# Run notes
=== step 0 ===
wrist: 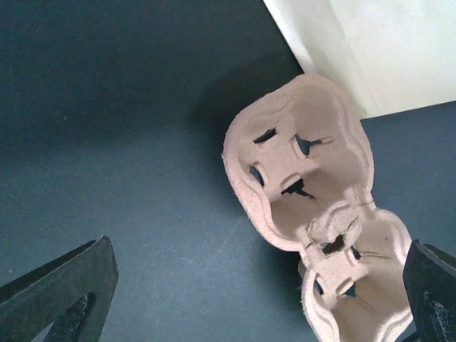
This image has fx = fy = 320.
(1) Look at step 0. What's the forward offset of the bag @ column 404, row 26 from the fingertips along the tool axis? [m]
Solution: 0.121 m
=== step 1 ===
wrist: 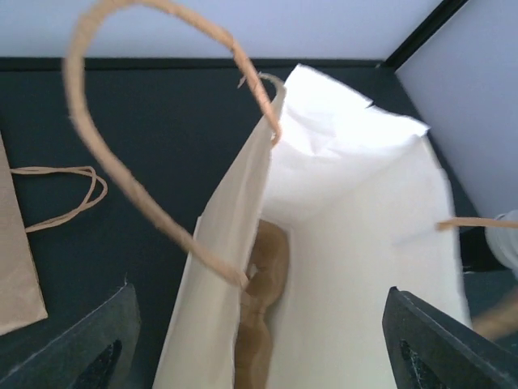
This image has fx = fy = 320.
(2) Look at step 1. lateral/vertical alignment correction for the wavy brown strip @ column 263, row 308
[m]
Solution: right: 0.000 m, down: 0.205 m
